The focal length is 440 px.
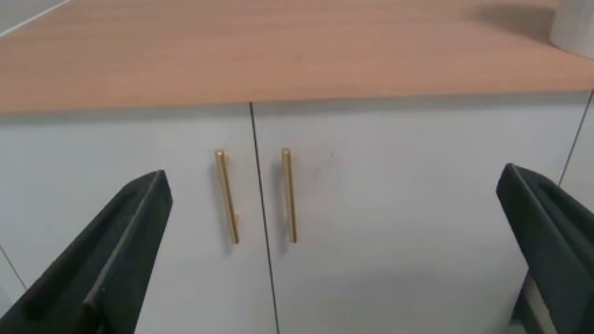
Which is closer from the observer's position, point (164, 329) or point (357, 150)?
point (357, 150)

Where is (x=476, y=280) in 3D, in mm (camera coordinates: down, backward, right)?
(179, -681, 285)

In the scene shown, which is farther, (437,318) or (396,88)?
(437,318)

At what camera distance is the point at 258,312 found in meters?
0.720

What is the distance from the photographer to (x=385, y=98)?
507mm

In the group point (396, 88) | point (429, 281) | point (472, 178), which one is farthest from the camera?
point (429, 281)

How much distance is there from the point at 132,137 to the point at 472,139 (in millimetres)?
412

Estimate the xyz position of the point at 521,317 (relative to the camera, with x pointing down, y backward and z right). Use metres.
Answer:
(0.257, -0.730, 0.387)

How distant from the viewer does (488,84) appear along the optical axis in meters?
0.490

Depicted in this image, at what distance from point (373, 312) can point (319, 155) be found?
325 millimetres

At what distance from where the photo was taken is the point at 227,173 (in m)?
0.542

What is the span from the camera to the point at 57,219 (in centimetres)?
61.0

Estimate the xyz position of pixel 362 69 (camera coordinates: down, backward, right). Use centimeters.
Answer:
(-11.3, -52.7, 7.8)

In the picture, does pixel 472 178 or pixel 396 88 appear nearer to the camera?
pixel 396 88

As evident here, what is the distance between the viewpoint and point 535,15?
0.695 m

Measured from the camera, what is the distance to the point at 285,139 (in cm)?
53.8

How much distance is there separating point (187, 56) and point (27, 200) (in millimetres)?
288

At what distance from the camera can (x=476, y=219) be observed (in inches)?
24.09

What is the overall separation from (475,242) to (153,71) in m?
0.498

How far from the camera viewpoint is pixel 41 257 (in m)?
0.649

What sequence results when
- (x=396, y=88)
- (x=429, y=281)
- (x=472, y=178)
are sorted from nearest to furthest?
1. (x=396, y=88)
2. (x=472, y=178)
3. (x=429, y=281)

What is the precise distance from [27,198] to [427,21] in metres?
0.632

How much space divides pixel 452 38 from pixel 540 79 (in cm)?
16.0
